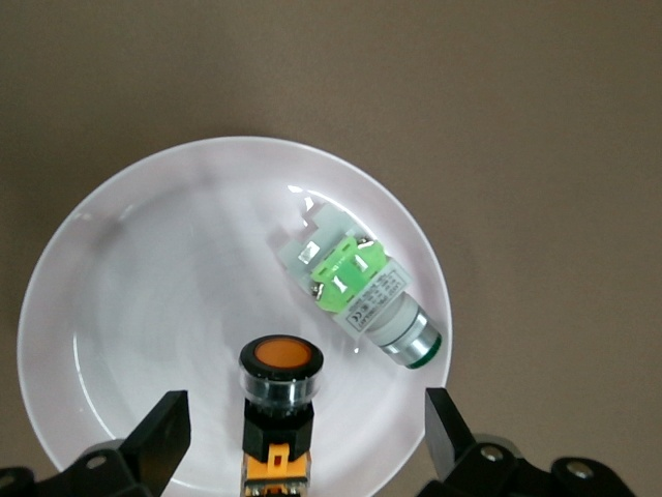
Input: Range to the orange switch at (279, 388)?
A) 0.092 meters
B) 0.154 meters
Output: B)
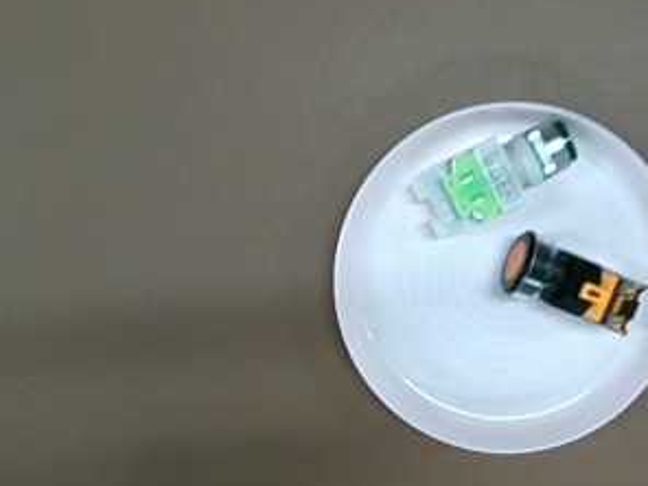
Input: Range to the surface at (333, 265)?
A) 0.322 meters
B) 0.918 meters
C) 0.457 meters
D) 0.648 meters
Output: C)
